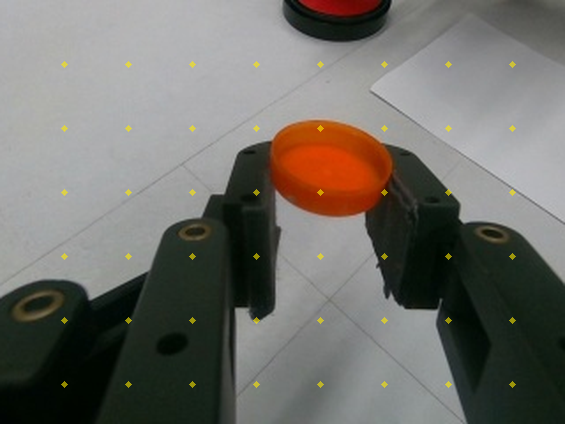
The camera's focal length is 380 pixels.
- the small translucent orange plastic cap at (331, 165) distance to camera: 10.7 centimeters.
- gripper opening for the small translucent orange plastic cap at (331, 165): 3.2 centimeters.
